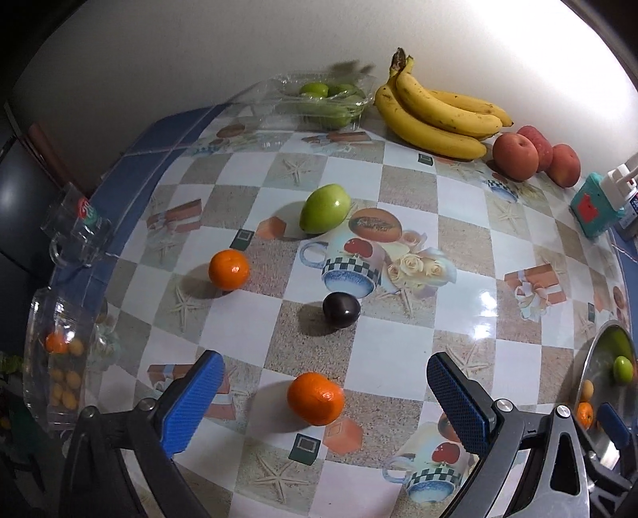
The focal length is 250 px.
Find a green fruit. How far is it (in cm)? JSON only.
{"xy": [325, 208], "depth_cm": 21.0}
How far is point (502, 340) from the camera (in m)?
0.181
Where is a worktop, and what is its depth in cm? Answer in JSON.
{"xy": [399, 199], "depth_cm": 24.7}
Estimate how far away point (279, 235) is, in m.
0.240
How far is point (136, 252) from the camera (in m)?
0.251
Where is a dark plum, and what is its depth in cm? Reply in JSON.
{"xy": [341, 310], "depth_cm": 18.4}
